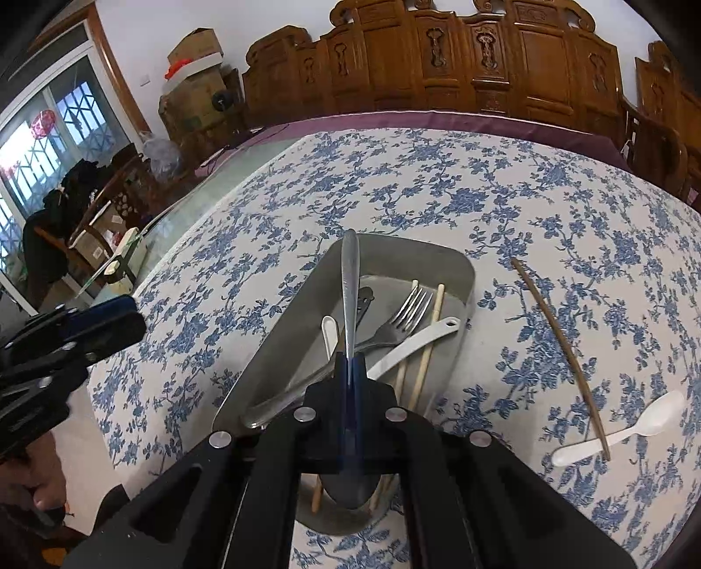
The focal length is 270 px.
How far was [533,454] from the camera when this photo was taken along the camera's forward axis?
0.428 feet

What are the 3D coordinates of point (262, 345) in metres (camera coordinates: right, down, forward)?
(-0.062, 0.035, 0.183)

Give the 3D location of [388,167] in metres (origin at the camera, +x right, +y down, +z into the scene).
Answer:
(0.066, -0.211, 0.408)

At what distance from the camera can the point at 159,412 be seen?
0.753ft

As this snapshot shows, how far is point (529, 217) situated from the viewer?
0.263m

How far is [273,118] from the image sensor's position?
1.410 metres

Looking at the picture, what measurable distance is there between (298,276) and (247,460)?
0.244 meters

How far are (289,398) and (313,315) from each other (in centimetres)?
7.4

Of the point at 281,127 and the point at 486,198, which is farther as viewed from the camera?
the point at 281,127

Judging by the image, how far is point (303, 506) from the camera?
0.148 meters

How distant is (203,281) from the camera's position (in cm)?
35.0

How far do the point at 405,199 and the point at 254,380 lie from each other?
0.932 ft

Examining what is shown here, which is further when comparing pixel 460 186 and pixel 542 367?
pixel 460 186

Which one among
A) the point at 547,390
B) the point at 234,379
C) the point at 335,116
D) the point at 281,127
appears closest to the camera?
the point at 547,390

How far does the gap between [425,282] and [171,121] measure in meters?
2.020

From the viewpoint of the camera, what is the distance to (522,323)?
0.193 metres

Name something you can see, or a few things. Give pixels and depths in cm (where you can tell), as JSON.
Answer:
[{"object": "steel spoon", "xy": [349, 280], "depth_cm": 14.3}, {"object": "brown chopstick", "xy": [564, 345], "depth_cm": 16.6}, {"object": "fork", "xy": [403, 313], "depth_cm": 23.0}, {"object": "white spoon", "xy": [622, 431]}, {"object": "grey metal tray", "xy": [394, 250], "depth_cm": 22.6}]

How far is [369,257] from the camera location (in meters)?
0.246
